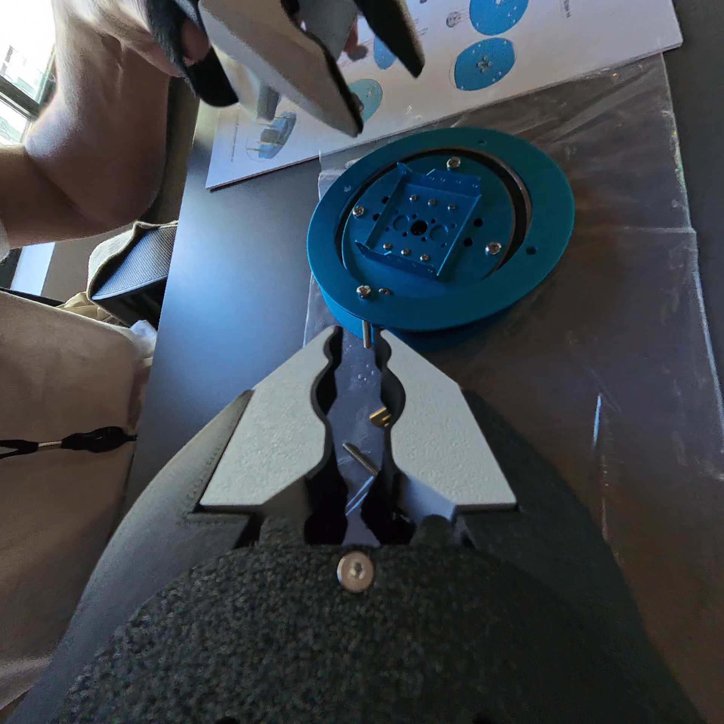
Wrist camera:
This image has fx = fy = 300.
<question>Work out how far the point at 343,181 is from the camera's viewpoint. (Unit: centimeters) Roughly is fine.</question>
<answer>17 centimeters</answer>
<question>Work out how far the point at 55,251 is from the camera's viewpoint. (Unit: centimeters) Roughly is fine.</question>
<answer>119 centimeters</answer>
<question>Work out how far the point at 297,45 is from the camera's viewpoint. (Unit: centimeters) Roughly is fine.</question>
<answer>11 centimeters</answer>
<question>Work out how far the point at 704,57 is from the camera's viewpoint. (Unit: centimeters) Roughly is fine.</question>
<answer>14 centimeters</answer>
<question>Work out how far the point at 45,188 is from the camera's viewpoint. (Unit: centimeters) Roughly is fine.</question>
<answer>26 centimeters</answer>
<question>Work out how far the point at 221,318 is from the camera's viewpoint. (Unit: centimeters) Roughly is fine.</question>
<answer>20 centimeters</answer>
